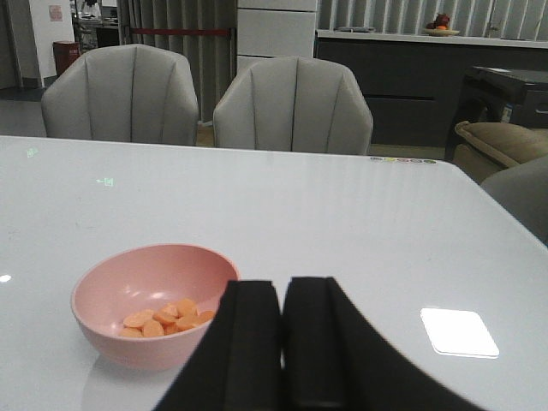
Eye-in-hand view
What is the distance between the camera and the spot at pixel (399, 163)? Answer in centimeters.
Roughly 87.7 centimeters.
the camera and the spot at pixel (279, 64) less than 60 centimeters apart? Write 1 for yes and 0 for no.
0
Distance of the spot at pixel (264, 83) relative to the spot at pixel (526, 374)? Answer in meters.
Best guess: 1.120 meters.
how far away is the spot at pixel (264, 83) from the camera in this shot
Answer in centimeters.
Looks like 133.1 centimeters.
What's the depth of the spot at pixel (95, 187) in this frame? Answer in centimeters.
Its depth is about 68.6 centimeters.
